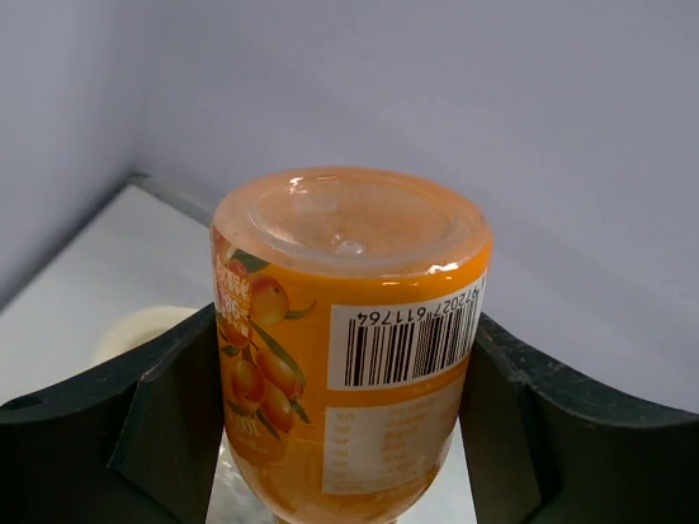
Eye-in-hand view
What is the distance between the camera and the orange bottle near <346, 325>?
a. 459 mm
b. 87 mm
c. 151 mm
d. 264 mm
b. 87 mm

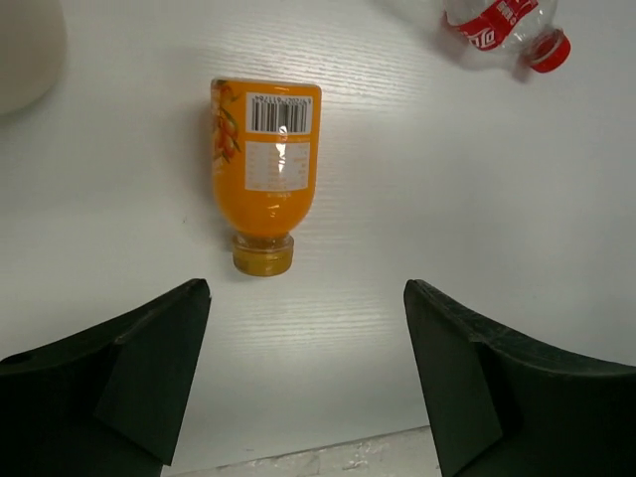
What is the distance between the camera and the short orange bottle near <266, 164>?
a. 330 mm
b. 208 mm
b. 208 mm

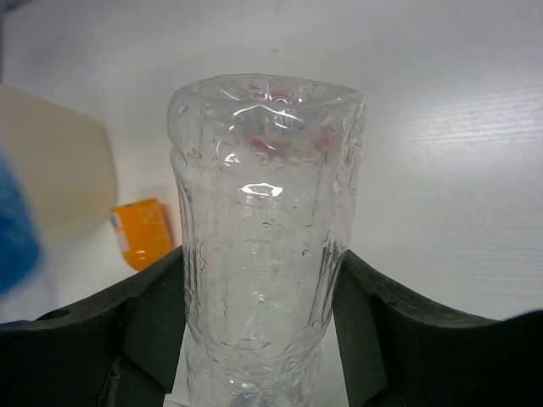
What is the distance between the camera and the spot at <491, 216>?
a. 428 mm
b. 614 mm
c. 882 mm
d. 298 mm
d. 298 mm

